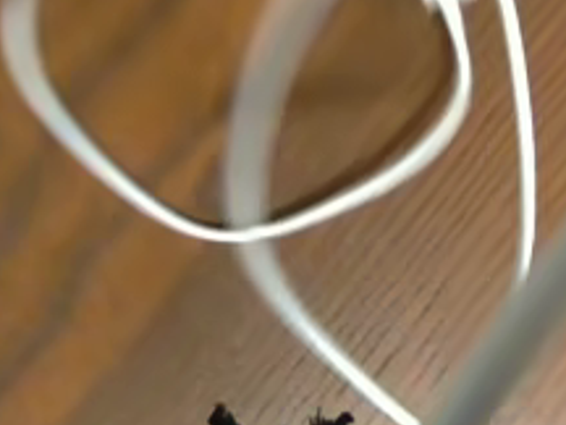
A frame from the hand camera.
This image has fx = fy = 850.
**Any idea how far point (493, 297) is from point (546, 177)? (Unit: millimeters)**
I'd say 35 mm.

**Any idea how far point (87, 22) is from point (483, 171)? (Unit: millimeters)**
I'd say 111 mm.

**Any idea how far point (444, 423) is from point (245, 313)? (Unit: millimeters)**
I'd say 62 mm.

